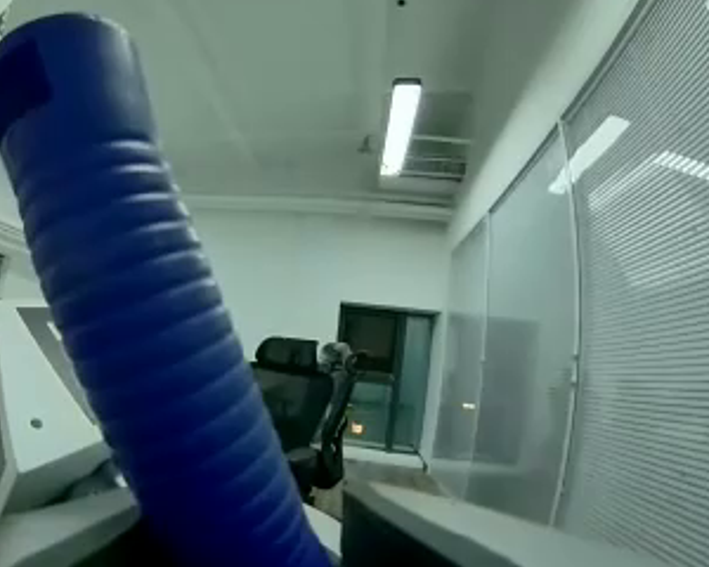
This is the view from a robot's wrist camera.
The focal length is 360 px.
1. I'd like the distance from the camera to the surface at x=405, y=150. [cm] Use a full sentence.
The z-distance from the camera to the surface at x=405, y=150 is 316.1 cm.
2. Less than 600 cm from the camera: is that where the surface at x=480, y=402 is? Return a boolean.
True
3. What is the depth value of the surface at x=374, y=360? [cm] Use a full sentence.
The surface at x=374, y=360 sits 451.3 cm from the camera.
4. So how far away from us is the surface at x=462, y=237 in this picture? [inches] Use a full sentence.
The surface at x=462, y=237 sits 163.2 in from the camera.
